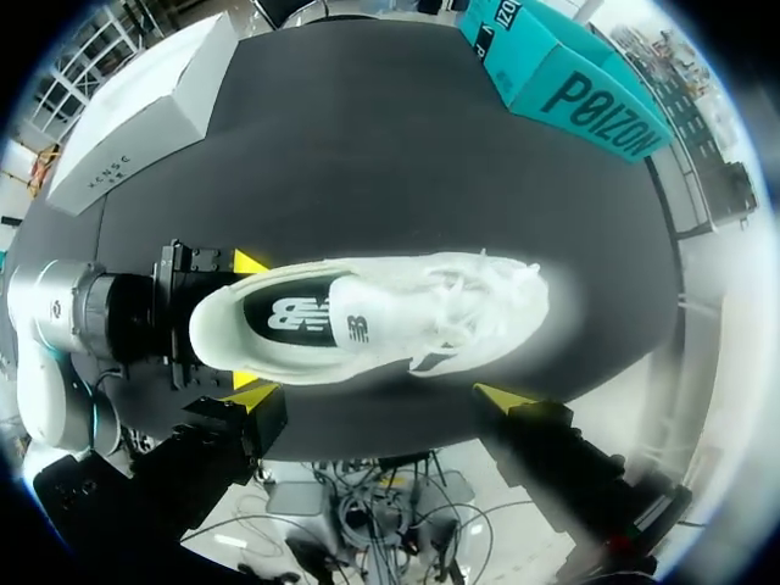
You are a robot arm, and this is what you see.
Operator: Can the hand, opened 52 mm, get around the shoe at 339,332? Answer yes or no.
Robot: no
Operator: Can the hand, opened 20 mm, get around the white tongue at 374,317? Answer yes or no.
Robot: no
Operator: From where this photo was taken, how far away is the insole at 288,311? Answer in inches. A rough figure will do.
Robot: about 7 in
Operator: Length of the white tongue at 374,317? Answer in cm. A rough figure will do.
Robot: about 7 cm
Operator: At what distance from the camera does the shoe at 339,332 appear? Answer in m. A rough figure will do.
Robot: about 0.16 m
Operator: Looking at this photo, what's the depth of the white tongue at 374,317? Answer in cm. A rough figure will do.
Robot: about 16 cm
